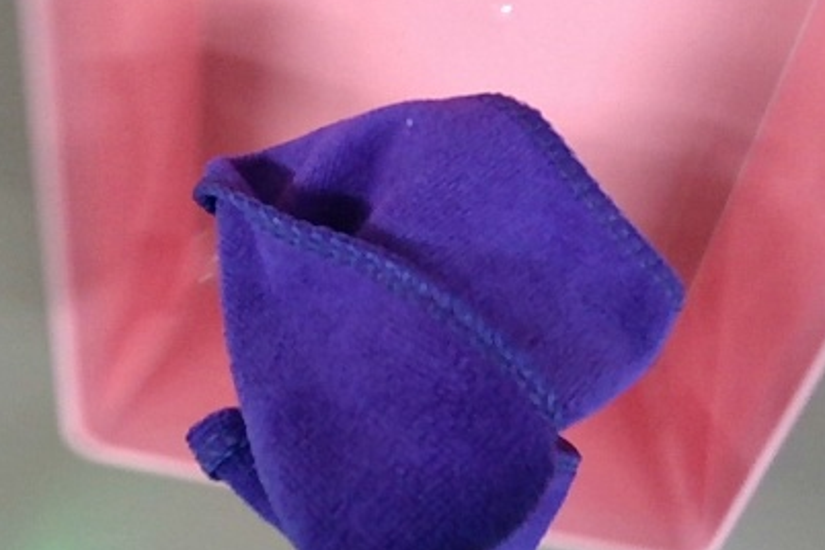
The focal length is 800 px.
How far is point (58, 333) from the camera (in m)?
0.258
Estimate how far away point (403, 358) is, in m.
0.130
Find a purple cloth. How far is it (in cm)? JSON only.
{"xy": [440, 296], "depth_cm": 13.3}
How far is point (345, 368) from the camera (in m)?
0.132
